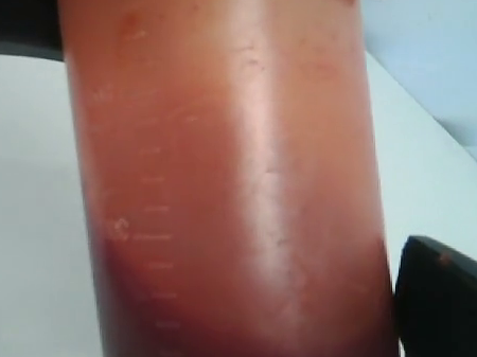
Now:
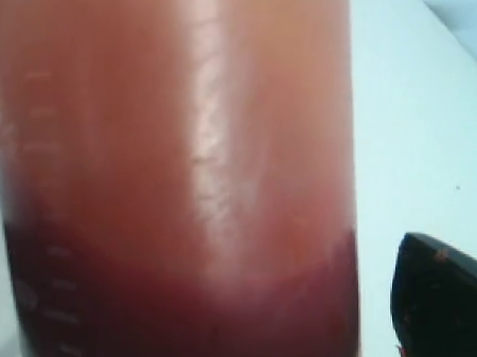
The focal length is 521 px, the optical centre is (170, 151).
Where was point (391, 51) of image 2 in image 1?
[403, 163]
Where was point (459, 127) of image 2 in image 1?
out of view
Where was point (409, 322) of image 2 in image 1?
on the gripper
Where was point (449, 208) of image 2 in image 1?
out of view
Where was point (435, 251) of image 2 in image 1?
on the gripper
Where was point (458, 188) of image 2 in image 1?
out of view
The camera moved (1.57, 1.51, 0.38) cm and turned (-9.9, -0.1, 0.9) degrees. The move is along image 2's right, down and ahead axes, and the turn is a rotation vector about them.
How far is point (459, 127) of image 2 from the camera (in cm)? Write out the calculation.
Match in image 1: out of view, so can't triangulate
Depth by eye ≈ 42.4 cm
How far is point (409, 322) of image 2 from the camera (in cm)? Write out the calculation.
Match in image 1: it moves with the camera, so can't triangulate
Depth by eye ≈ 9.8 cm
